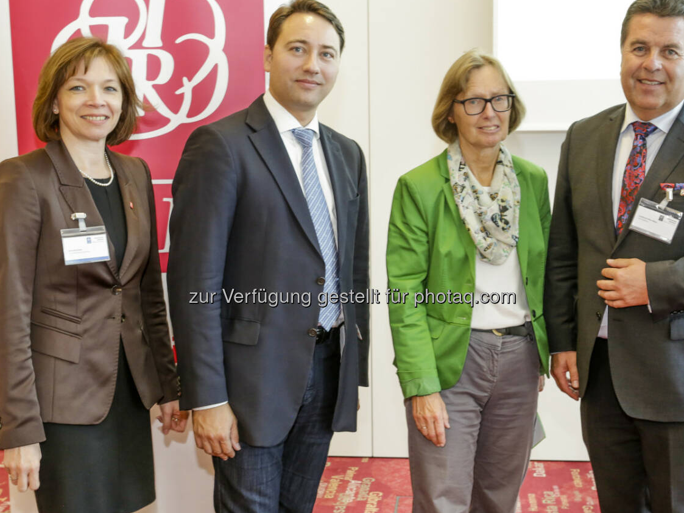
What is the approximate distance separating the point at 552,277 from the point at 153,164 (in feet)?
4.89

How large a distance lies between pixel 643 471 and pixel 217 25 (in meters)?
2.07

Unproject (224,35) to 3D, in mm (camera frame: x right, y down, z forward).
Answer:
(-429, -810, 2273)

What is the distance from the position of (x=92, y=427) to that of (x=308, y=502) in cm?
68

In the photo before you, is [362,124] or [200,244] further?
[362,124]

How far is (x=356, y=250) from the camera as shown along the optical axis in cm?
203

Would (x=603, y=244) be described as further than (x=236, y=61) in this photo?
No

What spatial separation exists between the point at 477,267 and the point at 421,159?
168 cm

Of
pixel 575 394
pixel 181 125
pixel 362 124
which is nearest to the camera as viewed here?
pixel 575 394

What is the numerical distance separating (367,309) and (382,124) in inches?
65.6

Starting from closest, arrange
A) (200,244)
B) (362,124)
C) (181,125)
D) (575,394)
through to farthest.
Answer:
(200,244) < (575,394) < (181,125) < (362,124)

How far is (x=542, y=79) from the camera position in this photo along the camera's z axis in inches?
118

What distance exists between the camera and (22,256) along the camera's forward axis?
5.35 ft

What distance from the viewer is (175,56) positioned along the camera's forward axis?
2.29m

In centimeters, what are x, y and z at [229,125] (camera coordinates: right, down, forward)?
(-30, -36, 169)

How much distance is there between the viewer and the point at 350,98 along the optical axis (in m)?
3.39

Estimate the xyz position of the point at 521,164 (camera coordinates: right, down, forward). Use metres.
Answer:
(0.57, -0.29, 1.94)

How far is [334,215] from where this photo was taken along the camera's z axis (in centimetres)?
181

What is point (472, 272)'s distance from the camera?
1.81m

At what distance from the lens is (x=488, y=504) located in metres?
1.95

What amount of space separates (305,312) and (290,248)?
0.18 m

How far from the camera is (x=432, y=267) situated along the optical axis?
1.86m

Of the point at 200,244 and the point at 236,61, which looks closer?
the point at 200,244
